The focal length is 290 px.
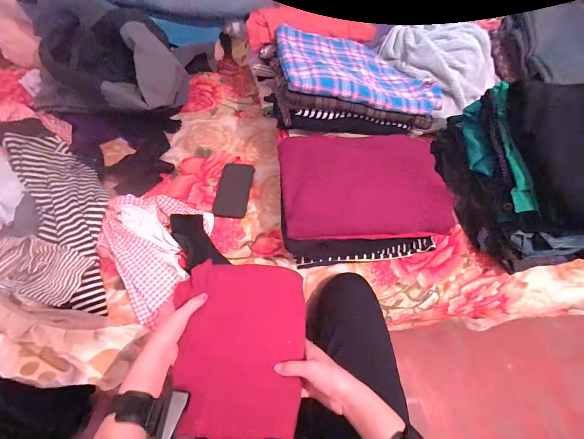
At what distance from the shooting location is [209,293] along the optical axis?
1.710 ft

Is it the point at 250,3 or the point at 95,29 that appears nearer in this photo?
the point at 95,29

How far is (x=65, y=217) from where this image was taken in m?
0.60

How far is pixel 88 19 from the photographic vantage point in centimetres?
70.3

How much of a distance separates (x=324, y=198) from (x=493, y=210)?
0.36 m

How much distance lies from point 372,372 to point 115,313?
1.654 feet

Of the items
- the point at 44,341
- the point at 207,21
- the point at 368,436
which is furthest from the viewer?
the point at 207,21

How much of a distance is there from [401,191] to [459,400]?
1292mm

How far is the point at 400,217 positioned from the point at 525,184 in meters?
0.24

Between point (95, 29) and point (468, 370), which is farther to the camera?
point (468, 370)

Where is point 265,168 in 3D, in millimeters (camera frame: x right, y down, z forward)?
(-70, -135, 766)

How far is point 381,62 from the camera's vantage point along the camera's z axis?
28.80 inches

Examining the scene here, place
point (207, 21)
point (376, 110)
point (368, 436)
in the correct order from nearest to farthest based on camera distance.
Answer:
1. point (368, 436)
2. point (376, 110)
3. point (207, 21)

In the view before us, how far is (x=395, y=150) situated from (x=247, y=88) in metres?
0.61

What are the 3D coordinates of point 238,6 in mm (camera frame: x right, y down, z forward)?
(-165, -661, 892)

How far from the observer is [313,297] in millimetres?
617

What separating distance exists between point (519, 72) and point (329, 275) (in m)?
0.82

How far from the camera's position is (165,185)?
2.356 feet

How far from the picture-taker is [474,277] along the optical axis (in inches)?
25.45

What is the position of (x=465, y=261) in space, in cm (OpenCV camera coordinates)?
(38.8, 9.4, 64.2)

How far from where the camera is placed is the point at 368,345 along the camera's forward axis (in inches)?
21.68

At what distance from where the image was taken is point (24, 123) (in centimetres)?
71.7

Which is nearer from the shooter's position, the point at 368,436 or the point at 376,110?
the point at 368,436
